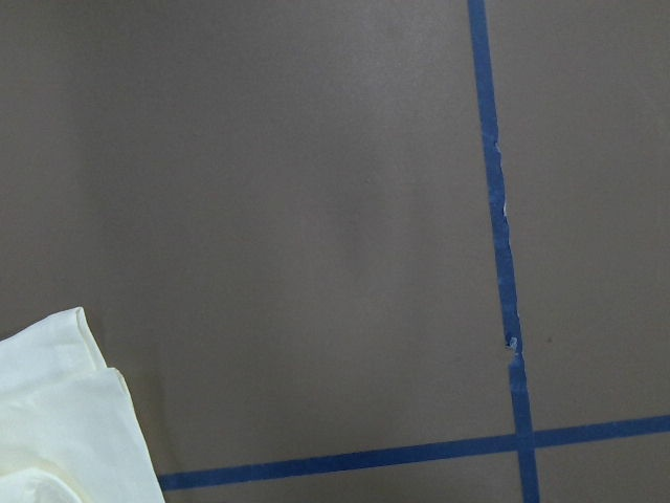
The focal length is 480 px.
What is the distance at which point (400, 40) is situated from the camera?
292mm

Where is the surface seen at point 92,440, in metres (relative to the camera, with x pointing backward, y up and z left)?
(-0.280, -0.111, 0.141)

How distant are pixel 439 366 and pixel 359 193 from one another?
0.372 feet

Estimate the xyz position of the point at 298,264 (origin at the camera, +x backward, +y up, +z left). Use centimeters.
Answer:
(-28.9, -0.9, 2.2)

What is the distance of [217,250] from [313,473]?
0.143m

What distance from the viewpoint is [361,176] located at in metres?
0.290

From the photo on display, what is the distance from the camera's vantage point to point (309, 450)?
286 millimetres

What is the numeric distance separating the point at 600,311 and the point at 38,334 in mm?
332

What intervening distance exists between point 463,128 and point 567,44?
0.269 feet

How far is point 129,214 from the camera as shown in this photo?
290 millimetres

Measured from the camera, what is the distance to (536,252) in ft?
0.950

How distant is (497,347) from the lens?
0.945ft

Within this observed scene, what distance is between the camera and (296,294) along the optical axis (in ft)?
0.947

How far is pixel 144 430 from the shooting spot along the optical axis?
28.7cm

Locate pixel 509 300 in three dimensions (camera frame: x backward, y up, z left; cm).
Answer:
(-28.9, -3.0, -10.3)

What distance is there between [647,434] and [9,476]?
0.378m

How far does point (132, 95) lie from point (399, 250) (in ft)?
0.609

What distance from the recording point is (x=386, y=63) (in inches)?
11.50
